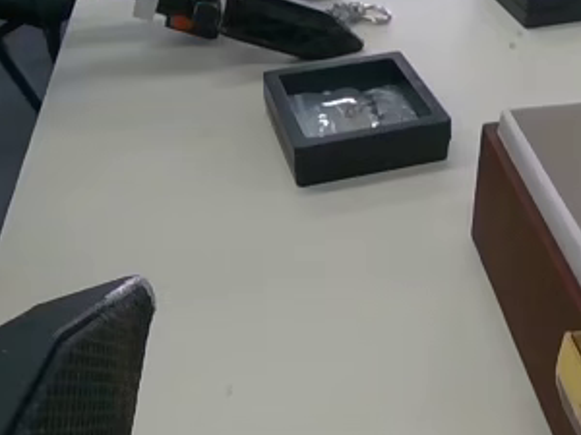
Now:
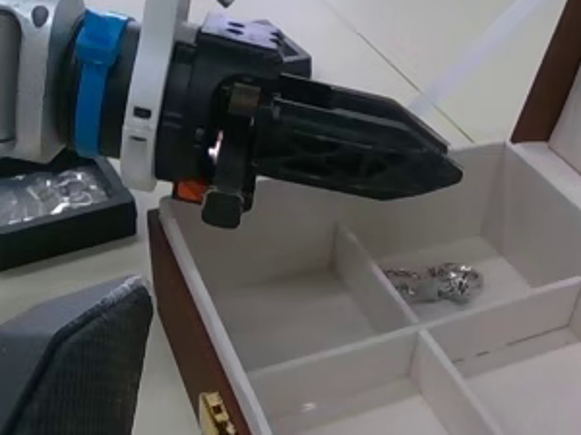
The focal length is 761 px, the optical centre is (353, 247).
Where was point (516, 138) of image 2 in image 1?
out of view
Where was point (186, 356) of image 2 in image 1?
[521, 293]
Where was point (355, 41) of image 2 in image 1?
out of view
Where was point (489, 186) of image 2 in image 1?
out of view
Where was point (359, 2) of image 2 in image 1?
out of view
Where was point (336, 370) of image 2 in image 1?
out of view
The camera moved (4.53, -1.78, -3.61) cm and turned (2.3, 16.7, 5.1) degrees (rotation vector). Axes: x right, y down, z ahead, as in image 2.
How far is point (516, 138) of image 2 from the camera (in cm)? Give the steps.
Same point in image 1: out of view, so can't triangulate
Depth by eye ≈ 36.3 cm
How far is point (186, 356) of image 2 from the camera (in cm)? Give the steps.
Same point in image 1: (521, 293)
Lens distortion: small
Corrected for the turn = (521, 293) rotated by (-2.3, -16.7, -5.1) degrees = (302, 318)
Shift in x = 302 - 186 = 116 px
Pixels from centre = 302 - 353 = -51 px
Depth = (focal length × move right - pixels from centre × move ahead) / shift = (761 × 4.53 - (-51) × (-3.61)) / 116 = (3447.33 - 184.11) / 116 = 3263.22 / 116 = 28.1 cm
